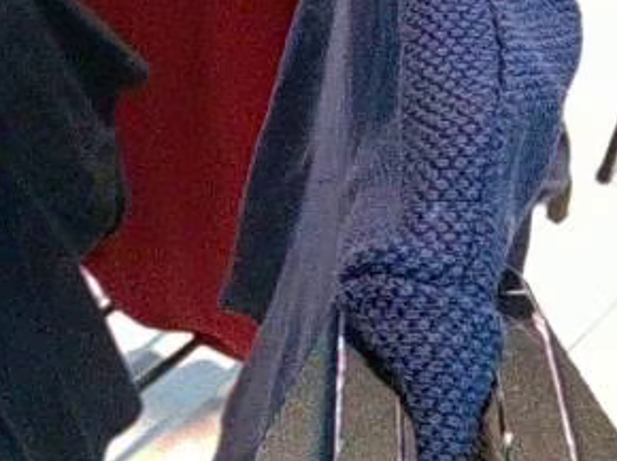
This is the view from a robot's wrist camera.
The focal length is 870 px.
**Question:** Which of the two, the point at (3, 357) or the point at (307, 447), is further from the camera?
**Answer:** The point at (3, 357)

**Question:** If I'm looking through this camera, how far away is the point at (35, 402)? Roughly is fine.
**Answer:** Roughly 63 centimeters

**Question:** The point at (498, 321) and the point at (11, 396): which of them is farther from the lens?
**Answer:** The point at (11, 396)

**Question:** What's the distance to the point at (307, 402) from the camera position? Roughly is fine.
**Answer:** Roughly 8 centimeters

